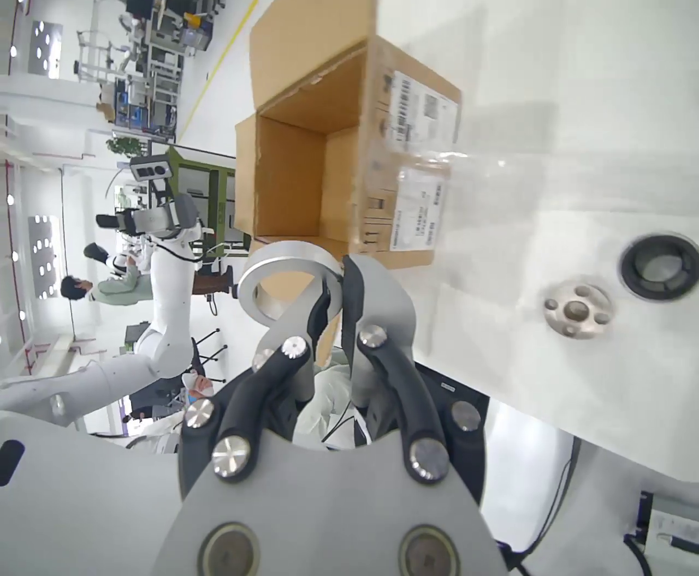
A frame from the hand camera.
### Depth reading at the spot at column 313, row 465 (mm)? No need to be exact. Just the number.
56

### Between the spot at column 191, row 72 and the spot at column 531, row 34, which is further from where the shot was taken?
spot at column 191, row 72

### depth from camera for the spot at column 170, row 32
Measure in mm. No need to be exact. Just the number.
3526

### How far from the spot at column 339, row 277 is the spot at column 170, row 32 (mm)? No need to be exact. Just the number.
5586

